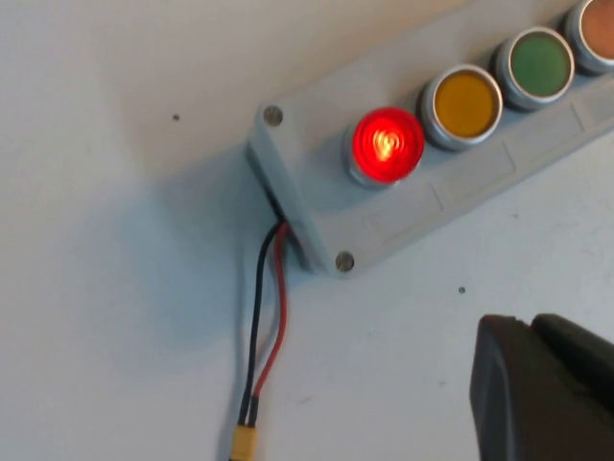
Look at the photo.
Q: Roughly how far is point (146, 169) from point (454, 389) in the actual scene? Tell me briefly.
A: That's roughly 0.179 m.
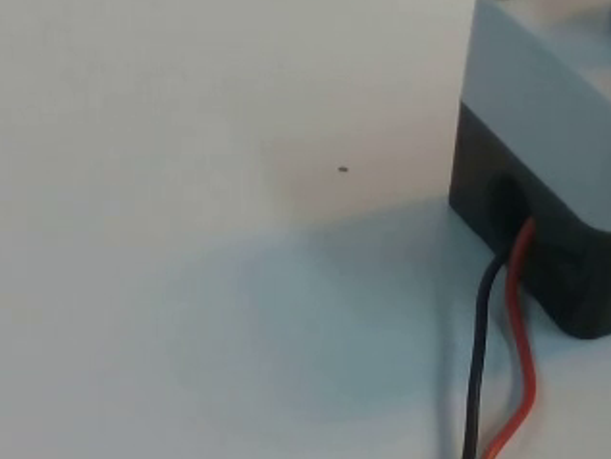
Q: Roughly how far is point (417, 234) from point (259, 54) in the actual scene? Tell me briefly.
A: That's roughly 0.116 m.
